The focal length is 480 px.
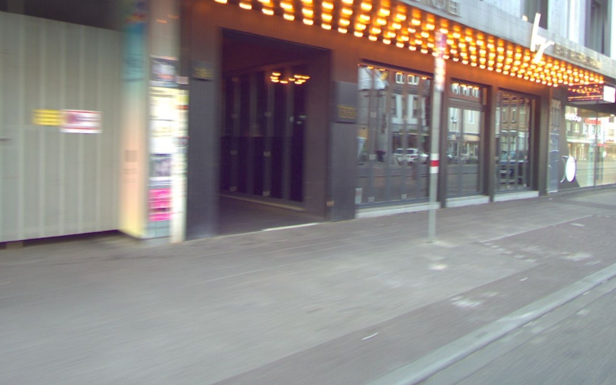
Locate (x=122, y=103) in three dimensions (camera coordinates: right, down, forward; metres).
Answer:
(-2.70, -1.24, 6.68)

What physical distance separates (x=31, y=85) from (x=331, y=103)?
190 inches

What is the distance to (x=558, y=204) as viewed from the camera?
12.9 metres

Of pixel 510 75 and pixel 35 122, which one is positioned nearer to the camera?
pixel 35 122

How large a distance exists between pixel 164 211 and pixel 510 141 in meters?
10.9

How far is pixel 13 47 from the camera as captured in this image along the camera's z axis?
562cm

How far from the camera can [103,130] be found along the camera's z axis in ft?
21.5

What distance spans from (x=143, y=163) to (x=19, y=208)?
1.61 m

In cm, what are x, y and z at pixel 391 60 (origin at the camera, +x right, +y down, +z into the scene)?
(167, -257, 960)

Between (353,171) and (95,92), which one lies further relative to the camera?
(353,171)

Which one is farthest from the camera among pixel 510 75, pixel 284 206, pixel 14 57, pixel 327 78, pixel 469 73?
pixel 510 75

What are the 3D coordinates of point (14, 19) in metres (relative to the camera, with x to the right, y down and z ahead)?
(-3.68, -2.08, 5.60)

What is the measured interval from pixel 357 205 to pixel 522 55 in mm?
5339

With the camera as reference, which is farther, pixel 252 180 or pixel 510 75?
pixel 510 75

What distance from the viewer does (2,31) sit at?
553cm

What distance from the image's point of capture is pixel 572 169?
55.2 feet

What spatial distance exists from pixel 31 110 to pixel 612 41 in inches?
713

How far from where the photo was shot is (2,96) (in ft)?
18.4

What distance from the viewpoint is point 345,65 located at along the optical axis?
28.4 feet

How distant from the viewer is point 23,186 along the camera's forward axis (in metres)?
5.89

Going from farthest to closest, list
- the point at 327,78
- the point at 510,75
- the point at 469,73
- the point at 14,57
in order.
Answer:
the point at 510,75 → the point at 469,73 → the point at 327,78 → the point at 14,57

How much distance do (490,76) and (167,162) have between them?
30.8ft

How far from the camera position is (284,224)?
8074 mm
